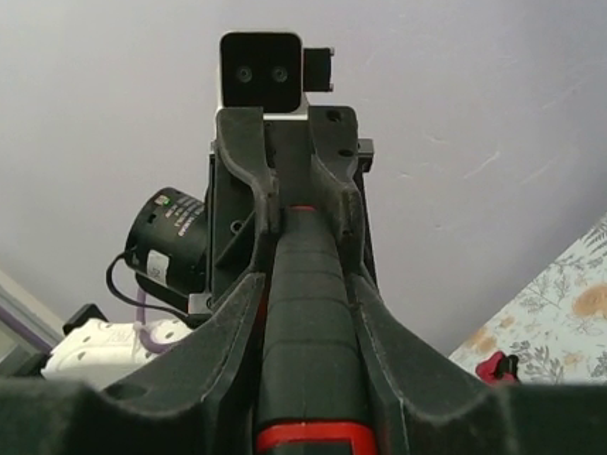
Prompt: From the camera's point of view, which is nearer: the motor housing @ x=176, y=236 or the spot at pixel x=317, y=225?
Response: spot at pixel x=317, y=225

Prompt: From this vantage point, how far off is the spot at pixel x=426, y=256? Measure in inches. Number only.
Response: 28.8

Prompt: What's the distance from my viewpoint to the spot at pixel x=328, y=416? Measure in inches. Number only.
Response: 3.1

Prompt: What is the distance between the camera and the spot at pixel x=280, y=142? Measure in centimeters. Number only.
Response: 26.1

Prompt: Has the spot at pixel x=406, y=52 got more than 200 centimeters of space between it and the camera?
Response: no

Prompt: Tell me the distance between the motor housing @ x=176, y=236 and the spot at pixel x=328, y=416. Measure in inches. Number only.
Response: 9.7

